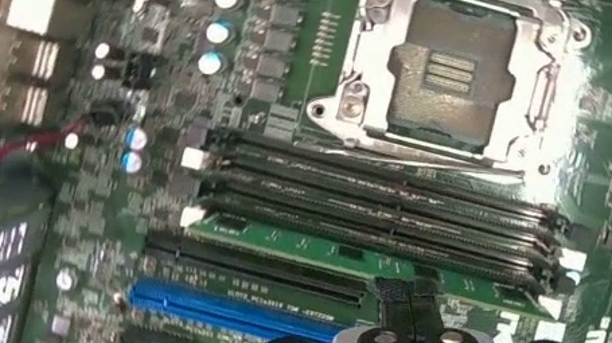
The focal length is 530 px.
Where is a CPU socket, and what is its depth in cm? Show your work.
Position in the image: (452, 62)
Endpoints: (349, 44), (553, 93)
Size in pixels = √((553 - 349)² + (93 - 44)²) = 210 px
Actual size ≈ 8.3 cm
Distance = focal length × actual size / size in pixels = 530 × 8.3 / 210 = 20.9 cm
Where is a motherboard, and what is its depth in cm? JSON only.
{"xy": [392, 49], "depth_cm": 21.0}
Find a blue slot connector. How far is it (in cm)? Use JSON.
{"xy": [176, 300], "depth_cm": 20.6}
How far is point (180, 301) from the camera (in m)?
0.206
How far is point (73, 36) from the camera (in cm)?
20.4
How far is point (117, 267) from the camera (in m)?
0.215
